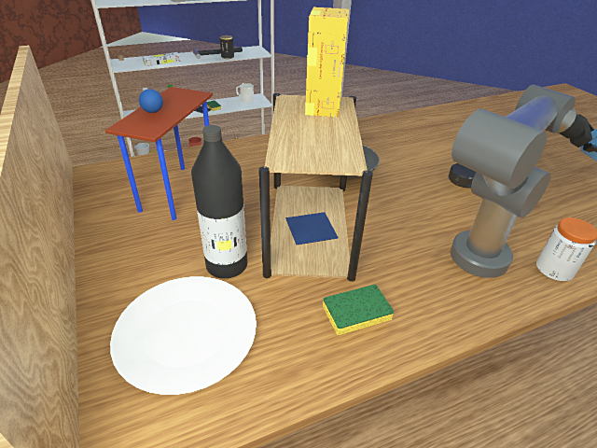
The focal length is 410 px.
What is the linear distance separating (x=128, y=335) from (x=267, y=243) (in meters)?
0.293

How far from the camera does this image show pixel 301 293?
82.4 cm

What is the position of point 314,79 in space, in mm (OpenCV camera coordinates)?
(32, -286, 823)

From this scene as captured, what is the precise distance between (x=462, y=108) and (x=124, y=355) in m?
1.414

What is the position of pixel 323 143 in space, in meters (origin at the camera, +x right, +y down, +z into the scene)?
(0.046, -0.151, 0.776)

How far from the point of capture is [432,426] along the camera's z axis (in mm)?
1370

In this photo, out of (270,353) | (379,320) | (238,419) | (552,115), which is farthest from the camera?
(552,115)

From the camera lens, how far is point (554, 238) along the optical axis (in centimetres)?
83.7

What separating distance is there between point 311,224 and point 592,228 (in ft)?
1.889

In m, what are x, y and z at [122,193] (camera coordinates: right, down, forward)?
(-0.455, -0.078, 1.072)

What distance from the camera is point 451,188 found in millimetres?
1135

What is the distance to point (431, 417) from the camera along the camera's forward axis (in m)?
1.392

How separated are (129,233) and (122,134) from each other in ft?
0.752

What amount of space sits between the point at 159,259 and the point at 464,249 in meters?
0.652

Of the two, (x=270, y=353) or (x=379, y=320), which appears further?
(x=379, y=320)

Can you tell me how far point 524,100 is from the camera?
3.457 feet

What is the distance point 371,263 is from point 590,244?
0.423m

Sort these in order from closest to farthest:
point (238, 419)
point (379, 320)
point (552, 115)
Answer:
point (238, 419) → point (379, 320) → point (552, 115)

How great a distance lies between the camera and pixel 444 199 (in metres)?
1.092

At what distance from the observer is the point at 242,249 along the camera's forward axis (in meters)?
0.828

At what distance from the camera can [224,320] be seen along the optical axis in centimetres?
76.2

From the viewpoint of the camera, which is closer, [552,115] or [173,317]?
[173,317]
